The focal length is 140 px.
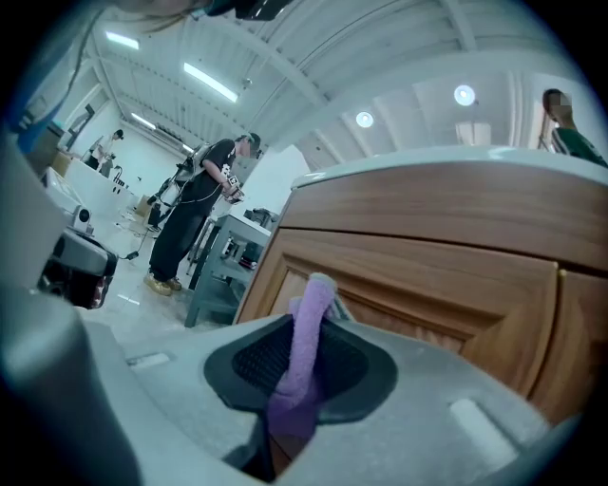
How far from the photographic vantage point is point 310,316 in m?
0.08

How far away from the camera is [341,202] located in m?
0.14

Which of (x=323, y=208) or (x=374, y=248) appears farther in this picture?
(x=323, y=208)

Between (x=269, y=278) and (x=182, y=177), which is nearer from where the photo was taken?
(x=269, y=278)

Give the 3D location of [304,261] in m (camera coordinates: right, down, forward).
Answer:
(-0.001, 0.018, 0.148)

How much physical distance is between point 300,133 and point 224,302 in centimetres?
264.5

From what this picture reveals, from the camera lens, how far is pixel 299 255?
156 mm

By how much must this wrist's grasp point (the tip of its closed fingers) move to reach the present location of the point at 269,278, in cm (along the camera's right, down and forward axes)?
(-3.9, -1.0, 7.0)

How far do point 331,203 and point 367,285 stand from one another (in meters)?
0.10

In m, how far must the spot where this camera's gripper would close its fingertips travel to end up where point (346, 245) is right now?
0.07

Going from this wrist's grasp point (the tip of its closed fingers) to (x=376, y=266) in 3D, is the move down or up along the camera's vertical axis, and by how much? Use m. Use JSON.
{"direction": "up", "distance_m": 0.038}

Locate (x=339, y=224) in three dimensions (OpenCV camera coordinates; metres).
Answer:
(0.032, -0.019, 0.134)

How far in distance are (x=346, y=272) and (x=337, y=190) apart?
3.81 inches

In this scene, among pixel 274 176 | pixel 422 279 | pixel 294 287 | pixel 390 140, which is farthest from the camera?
pixel 390 140

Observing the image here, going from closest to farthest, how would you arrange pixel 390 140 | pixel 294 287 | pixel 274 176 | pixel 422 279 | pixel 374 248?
pixel 422 279
pixel 374 248
pixel 294 287
pixel 274 176
pixel 390 140

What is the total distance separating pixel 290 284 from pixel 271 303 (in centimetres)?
3.5

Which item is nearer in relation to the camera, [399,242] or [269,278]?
[399,242]

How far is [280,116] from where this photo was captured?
82.78 inches

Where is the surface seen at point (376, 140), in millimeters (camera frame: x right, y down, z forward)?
(2955, -4374, 4846)

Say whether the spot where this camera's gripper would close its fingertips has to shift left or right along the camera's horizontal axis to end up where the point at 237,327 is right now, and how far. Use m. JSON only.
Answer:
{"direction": "left", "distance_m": 0.035}

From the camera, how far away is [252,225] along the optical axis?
898 millimetres

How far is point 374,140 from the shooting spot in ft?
16.05

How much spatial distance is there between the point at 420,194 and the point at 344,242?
73 millimetres

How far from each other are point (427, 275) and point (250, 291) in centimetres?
20.6

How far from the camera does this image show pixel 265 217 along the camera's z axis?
2.42 metres

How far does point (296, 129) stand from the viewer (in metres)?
2.04

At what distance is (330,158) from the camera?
21.535 feet
